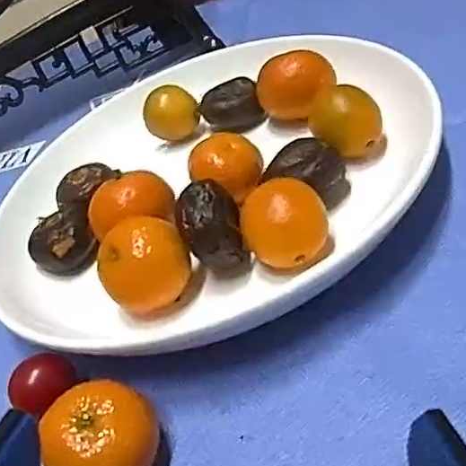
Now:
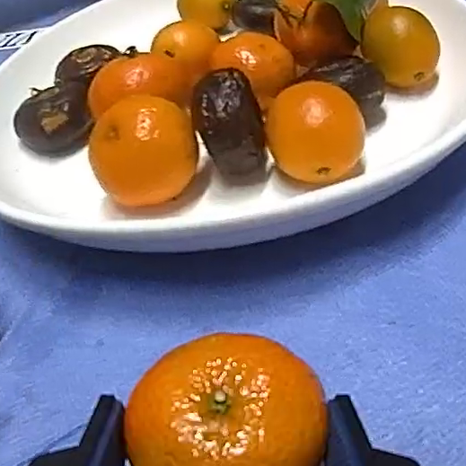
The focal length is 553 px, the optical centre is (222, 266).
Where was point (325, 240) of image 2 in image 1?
[310, 313]
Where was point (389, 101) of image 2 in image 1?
[350, 172]
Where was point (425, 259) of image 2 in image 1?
[396, 313]
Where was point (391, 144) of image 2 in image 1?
[356, 214]
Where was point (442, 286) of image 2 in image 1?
[412, 335]
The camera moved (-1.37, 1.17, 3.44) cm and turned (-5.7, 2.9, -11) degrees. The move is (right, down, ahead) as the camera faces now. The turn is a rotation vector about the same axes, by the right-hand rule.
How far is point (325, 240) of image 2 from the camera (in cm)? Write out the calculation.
In image 1: (310, 313)
Lens distortion: small
With the camera's turn undone = (310, 313) rotated by (5.7, -2.9, 11) degrees = (276, 271)
Disparity in x = 276 - 325 = -49 px
Pixels from centre = 276 - 222 = 54 px
Depth = (focal length · move right - pixels from centre · move ahead) / disparity = (553 · (-1.37) - 54 · 3.44) / (-49) = (-757.61 - 185.76) / (-49) = -943.37 / (-49) = 19.3 cm
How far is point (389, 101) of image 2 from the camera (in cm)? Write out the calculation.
In image 1: (350, 172)
Lens distortion: too large to triangulate
Depth by eye ≈ 22.9 cm
